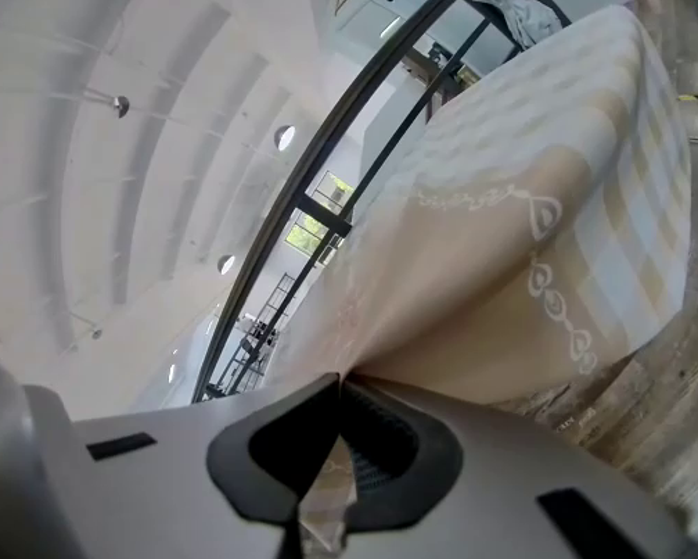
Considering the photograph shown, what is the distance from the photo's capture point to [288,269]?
677.3cm

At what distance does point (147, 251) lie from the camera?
3.035 metres

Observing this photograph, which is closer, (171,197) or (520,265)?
(520,265)

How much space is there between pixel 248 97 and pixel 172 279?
4.191 m

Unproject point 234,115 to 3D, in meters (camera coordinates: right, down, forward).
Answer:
(-2.173, -3.146, 3.065)

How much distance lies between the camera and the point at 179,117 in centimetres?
209.3

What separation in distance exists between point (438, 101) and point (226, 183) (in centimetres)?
452.6

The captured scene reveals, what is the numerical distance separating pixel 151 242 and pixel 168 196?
3.134ft

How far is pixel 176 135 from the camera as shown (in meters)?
2.280

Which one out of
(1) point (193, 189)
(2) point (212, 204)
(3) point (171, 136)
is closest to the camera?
(3) point (171, 136)

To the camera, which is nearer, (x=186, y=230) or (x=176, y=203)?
(x=176, y=203)

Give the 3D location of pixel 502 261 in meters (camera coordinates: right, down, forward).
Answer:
(0.107, -0.012, 0.129)

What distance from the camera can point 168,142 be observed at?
87.35 inches

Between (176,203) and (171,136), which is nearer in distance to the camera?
(171,136)

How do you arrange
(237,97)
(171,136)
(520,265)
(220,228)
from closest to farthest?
(520,265) → (171,136) → (237,97) → (220,228)

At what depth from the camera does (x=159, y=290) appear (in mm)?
3474

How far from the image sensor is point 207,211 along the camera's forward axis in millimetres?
4105

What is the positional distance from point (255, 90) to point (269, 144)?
1.515 m

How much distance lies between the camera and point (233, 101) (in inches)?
109.84

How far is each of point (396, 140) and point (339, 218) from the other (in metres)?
0.344

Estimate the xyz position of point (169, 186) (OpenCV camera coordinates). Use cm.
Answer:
(-317.8, -164.1, 280.8)

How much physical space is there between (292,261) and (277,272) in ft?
2.067

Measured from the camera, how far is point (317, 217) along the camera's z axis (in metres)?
0.740
